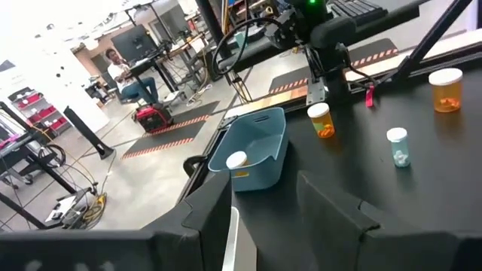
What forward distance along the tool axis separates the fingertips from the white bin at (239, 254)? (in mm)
155

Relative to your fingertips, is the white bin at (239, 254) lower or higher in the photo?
lower

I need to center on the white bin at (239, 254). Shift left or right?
left

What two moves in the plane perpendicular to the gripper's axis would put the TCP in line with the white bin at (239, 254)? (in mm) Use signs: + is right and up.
-15, -202

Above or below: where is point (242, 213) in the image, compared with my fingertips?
below

